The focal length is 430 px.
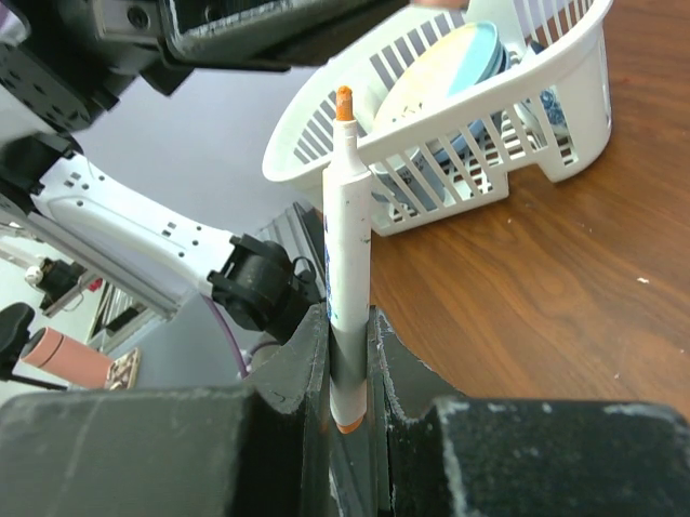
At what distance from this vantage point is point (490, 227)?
1.571ft

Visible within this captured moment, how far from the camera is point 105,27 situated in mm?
121

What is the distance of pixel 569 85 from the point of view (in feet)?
1.187

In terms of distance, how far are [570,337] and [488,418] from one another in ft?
1.216

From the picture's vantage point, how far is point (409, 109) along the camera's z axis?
23.39 inches

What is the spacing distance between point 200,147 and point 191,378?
35.7cm

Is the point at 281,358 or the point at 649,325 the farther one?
the point at 649,325

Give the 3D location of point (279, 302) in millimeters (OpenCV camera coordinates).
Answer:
(-72, 48, 471)

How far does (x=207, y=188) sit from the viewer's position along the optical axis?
0.723m

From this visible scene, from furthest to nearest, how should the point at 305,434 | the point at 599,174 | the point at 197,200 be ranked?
the point at 197,200 → the point at 599,174 → the point at 305,434

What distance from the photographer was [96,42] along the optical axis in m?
0.200

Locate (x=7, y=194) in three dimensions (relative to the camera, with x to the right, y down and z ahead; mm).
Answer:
(-319, -61, 405)

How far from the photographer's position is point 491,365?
1.244 ft

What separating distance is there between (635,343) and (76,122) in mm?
413

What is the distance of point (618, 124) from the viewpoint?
1.508 ft

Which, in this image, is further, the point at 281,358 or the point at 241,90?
the point at 241,90

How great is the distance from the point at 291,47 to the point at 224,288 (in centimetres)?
33.5

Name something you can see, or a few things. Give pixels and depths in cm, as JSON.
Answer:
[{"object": "white pen", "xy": [347, 248], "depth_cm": 11.0}]
